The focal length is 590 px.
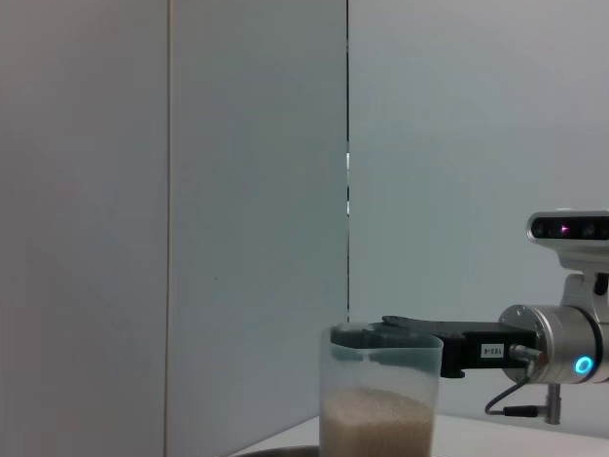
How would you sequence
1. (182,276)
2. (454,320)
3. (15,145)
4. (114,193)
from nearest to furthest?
(15,145)
(114,193)
(182,276)
(454,320)

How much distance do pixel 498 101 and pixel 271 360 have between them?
1.593ft

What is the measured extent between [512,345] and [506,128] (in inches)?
19.50

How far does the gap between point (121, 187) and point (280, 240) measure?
0.277m

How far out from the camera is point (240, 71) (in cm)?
72.9

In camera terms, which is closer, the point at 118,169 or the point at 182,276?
the point at 118,169

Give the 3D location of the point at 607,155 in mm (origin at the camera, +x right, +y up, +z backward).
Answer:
(397, 96, -789)

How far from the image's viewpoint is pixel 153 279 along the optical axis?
0.598 meters

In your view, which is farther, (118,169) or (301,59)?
(301,59)

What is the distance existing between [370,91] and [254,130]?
0.951 ft

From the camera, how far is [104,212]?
1.797 feet

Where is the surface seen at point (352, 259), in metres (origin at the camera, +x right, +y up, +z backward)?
(0.078, -0.051, -0.962)

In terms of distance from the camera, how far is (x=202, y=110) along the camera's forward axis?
0.666m

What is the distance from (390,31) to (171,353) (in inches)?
24.47

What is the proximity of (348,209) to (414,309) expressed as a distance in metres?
0.193

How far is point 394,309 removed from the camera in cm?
92.1

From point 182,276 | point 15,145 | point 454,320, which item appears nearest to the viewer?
point 15,145

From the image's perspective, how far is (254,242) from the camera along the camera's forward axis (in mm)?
746

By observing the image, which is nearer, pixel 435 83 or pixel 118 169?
pixel 118 169

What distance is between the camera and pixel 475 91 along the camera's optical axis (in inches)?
34.58

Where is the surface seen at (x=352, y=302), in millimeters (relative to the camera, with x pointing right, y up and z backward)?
(78, -120, -958)

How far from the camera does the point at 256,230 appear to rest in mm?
749

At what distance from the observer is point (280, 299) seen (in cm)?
79.3
